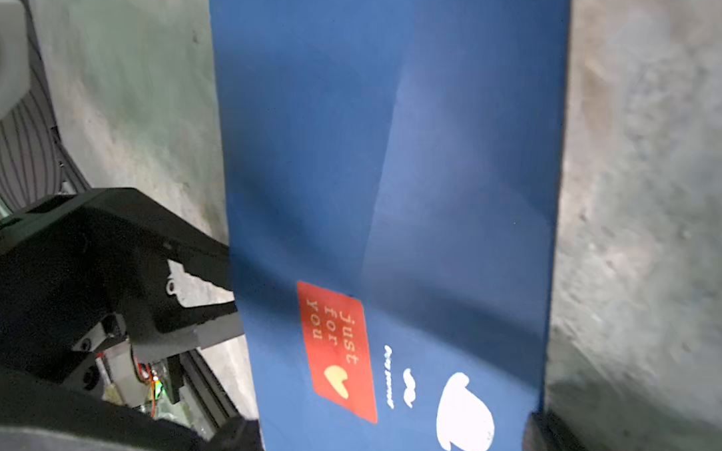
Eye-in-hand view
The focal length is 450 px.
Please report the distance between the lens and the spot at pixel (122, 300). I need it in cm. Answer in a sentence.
Seen from the camera, the spot at pixel (122, 300) lies at a depth of 18.8 centimetres.
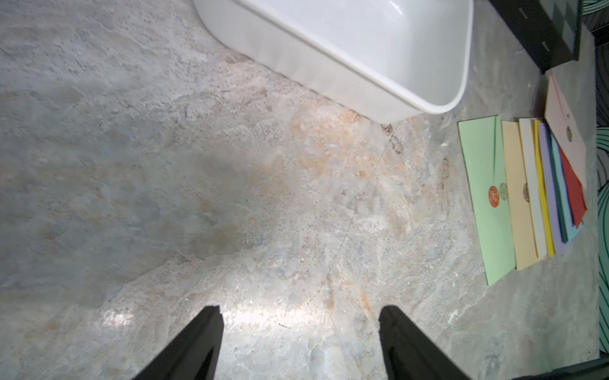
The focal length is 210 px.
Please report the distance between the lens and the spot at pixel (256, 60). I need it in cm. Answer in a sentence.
Seen from the camera, the spot at pixel (256, 60) lies at a depth of 17.7 centimetres.
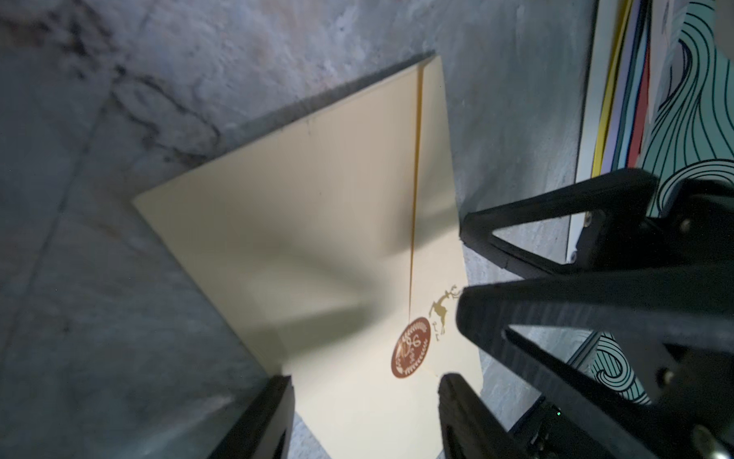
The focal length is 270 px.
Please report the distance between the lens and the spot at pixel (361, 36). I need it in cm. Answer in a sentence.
Seen from the camera, the spot at pixel (361, 36) lies at a depth of 8.7 centimetres.
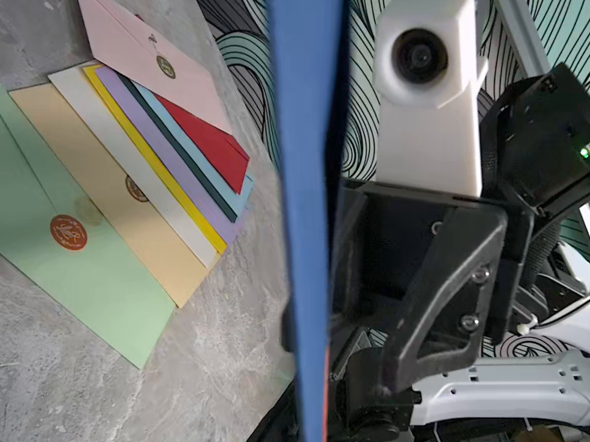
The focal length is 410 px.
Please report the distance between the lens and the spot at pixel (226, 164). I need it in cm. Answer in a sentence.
Seen from the camera, the spot at pixel (226, 164) lies at a depth of 57.8 centimetres.
